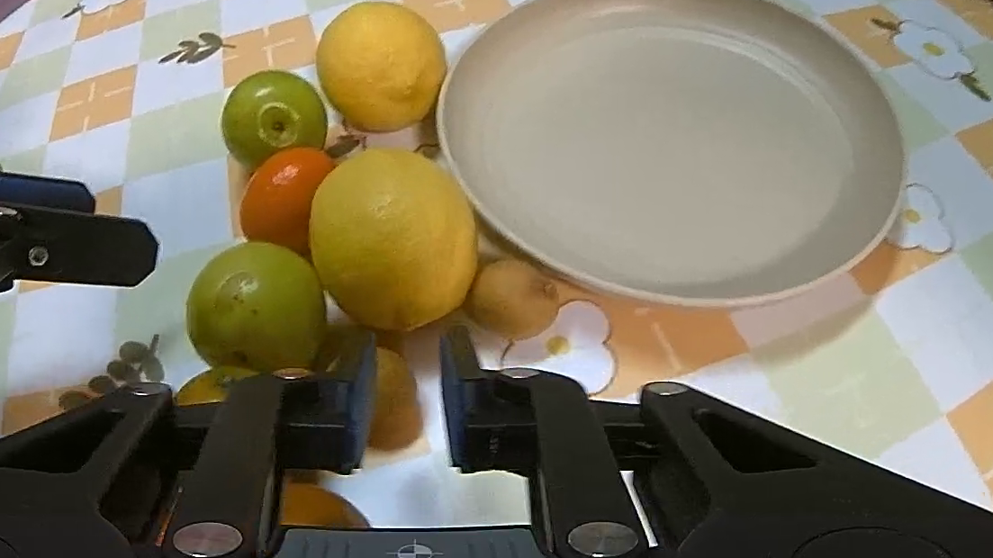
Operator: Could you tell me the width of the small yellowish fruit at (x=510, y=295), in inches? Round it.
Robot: The breadth of the small yellowish fruit at (x=510, y=295) is about 1 in.
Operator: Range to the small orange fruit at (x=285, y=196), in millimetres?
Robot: From the lens, the small orange fruit at (x=285, y=196) is about 242 mm away.
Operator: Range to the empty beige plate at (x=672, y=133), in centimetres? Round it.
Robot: The empty beige plate at (x=672, y=133) has a depth from the camera of 27 cm.
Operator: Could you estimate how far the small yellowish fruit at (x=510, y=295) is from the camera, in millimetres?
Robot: Seen from the camera, the small yellowish fruit at (x=510, y=295) lies at a depth of 207 mm.
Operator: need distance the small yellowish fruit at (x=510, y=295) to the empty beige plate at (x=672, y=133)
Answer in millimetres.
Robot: Measured in 3D, the distance from the small yellowish fruit at (x=510, y=295) to the empty beige plate at (x=672, y=133) is 116 mm.
